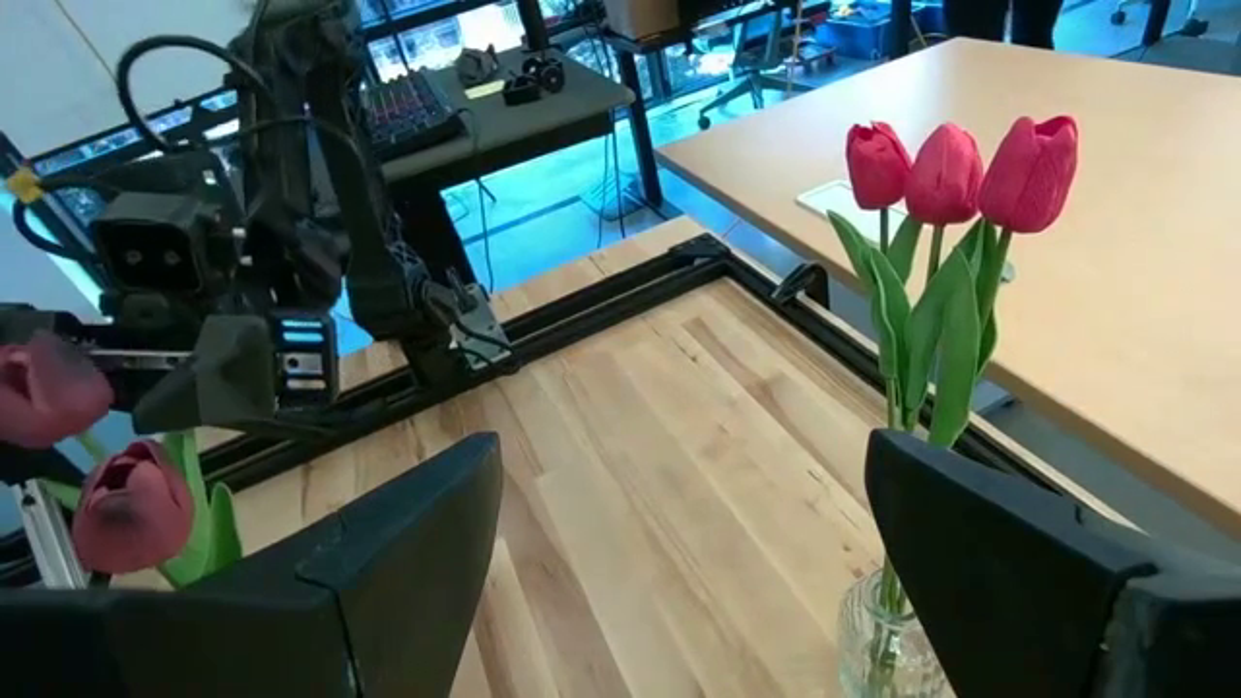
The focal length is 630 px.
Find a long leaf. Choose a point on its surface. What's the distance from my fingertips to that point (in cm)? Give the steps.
Where the fingertips would meet: pixel (692, 455), depth ≈ 10.9 cm
Long leaf: pixel (954, 274), depth ≈ 29.0 cm
Ahead = object depth − fingertip depth = 29.0 − 10.9 = 18.1 cm
Right of the fingertips ≈ 13.9 cm
Down from the fingertips ≈ -5.3 cm
Straight-line distance = √(ahead² + right² + down²) = √(18.1² + 13.9² + (-5.3)²) = 23.4 cm
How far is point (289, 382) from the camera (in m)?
0.354
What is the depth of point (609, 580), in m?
0.489
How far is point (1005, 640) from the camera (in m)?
0.073
